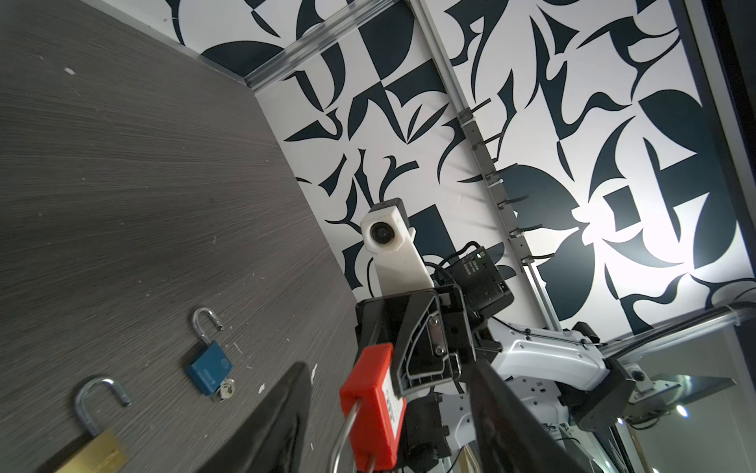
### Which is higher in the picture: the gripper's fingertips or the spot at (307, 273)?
In the picture, the spot at (307, 273) appears higher than the gripper's fingertips.

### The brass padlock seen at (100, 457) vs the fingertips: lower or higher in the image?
The brass padlock seen at (100, 457) is lower in the image.

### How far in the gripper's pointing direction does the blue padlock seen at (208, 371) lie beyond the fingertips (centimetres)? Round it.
Around 12 cm to go.

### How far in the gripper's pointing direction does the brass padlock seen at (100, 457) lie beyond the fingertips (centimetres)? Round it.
Around 4 cm to go.

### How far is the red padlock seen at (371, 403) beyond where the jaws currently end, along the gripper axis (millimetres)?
16 mm ahead.

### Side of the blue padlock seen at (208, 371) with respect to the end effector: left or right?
Left.

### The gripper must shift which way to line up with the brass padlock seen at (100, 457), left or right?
For the brass padlock seen at (100, 457), it's left.

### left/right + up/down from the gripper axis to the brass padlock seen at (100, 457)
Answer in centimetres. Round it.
Move the gripper 20 cm to the left and 13 cm down.

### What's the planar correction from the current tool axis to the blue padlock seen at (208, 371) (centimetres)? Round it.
Aligning the claw with the blue padlock seen at (208, 371) in gripper coordinates takes 18 cm to the left and 15 cm down.

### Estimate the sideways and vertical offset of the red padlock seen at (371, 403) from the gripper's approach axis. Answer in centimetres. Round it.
Aligning the claw with the red padlock seen at (371, 403) in the gripper frame takes 1 cm to the left and 4 cm down.

